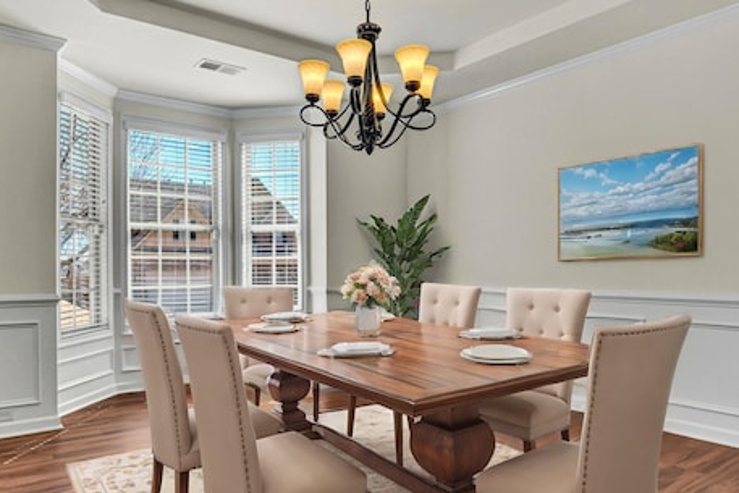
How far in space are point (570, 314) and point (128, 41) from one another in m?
3.38

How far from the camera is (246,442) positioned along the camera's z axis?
159 cm

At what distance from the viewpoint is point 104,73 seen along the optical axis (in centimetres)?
442

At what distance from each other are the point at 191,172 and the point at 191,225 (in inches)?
20.9

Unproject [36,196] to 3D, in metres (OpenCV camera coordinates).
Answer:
(-2.32, -0.35, 3.64)

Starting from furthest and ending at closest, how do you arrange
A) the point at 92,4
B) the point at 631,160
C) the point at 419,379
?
the point at 631,160 > the point at 92,4 > the point at 419,379

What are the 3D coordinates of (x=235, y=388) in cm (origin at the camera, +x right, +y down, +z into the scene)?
(-40, 43, 159)

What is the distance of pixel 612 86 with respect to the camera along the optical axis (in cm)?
427

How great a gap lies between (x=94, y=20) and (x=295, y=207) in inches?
100

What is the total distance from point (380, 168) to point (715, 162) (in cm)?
279

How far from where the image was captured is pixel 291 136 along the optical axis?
5.49m

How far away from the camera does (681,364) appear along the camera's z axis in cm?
387

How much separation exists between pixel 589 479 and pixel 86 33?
389 centimetres

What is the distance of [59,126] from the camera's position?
4.03 meters

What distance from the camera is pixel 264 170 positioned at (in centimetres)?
554

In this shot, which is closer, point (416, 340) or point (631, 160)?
point (416, 340)

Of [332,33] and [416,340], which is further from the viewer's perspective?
[332,33]

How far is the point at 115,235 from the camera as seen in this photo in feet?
15.7

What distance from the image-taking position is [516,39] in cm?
415

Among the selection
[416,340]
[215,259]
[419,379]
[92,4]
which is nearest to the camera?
[419,379]

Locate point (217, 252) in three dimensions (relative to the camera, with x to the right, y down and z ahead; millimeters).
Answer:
(-1552, 68, 5432)

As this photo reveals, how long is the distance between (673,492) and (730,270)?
1565mm

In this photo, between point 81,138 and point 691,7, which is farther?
point 81,138
